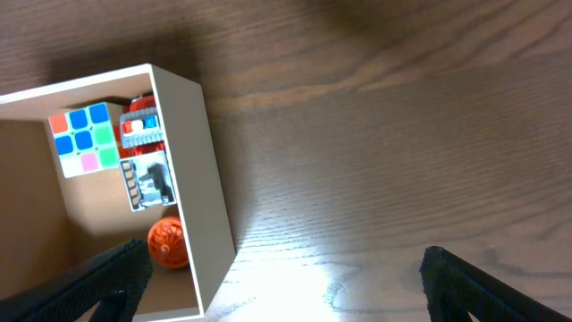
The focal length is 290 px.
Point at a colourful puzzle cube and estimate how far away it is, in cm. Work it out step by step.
Location: (82, 128)
Opposite edges: (83, 109), (96, 171)
Apparent size = √((96 − 83)² + (171 − 109)²) = 63 px
True size ≈ 5.5 cm
Depth = focal length × true size / apparent size = 290 × 5.5 / 63 = 25.3 cm
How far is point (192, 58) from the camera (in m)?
0.295
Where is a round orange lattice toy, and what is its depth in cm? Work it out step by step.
Location: (165, 238)
Opposite edges: (162, 219), (171, 267)
Apparent size = √((171 − 162)² + (267 − 219)²) = 49 px
True size ≈ 4.8 cm
Depth = focal length × true size / apparent size = 290 × 4.8 / 49 = 28.4 cm
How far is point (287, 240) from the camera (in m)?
0.306
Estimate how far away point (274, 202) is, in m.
0.303
